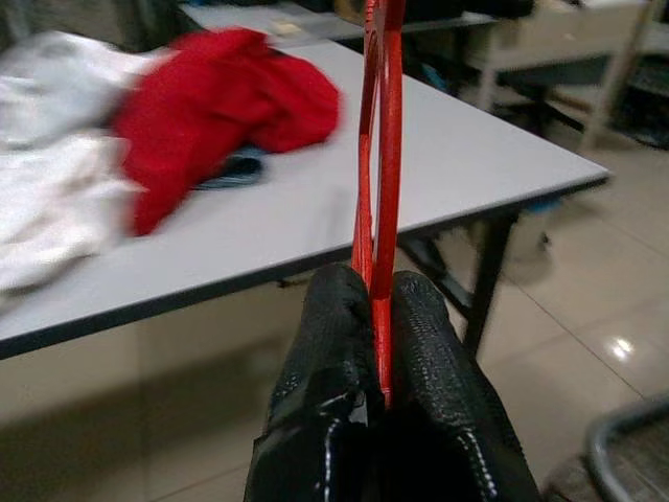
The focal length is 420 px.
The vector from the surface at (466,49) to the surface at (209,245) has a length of 97.3 cm.
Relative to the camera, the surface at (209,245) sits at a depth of 32.7 cm.
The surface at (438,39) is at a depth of 103.0 cm.
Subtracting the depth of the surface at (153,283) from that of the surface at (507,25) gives 68.6 cm.
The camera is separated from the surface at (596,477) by 44.0 cm.
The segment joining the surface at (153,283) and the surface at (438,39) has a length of 99.1 cm.
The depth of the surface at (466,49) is 104.5 cm.
